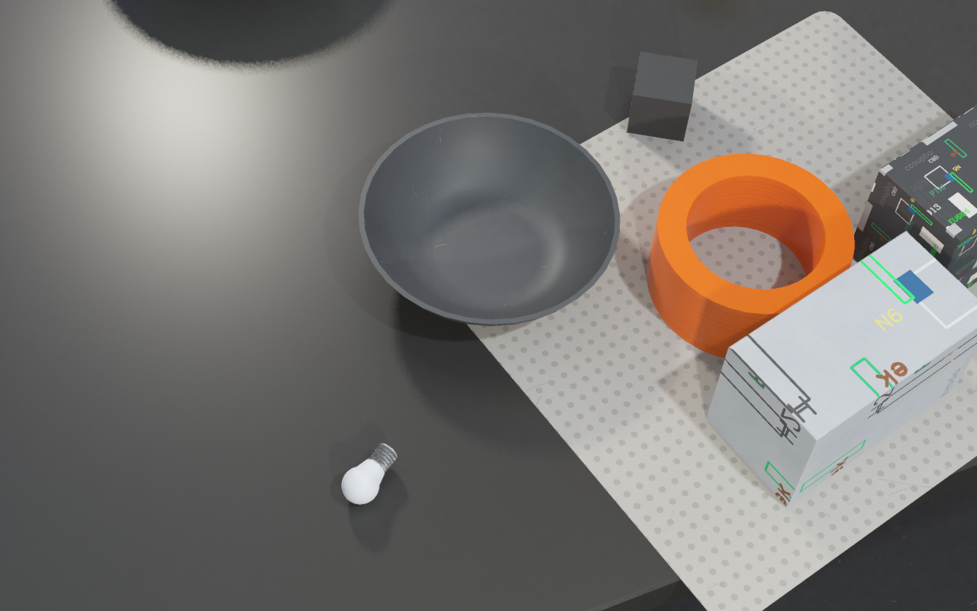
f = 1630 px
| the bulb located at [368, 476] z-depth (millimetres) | 829 |
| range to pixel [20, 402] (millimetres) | 865 |
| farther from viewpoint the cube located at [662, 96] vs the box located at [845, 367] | cube |
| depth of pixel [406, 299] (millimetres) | 911 |
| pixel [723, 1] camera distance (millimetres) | 1046 |
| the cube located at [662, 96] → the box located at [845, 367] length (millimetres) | 223 |
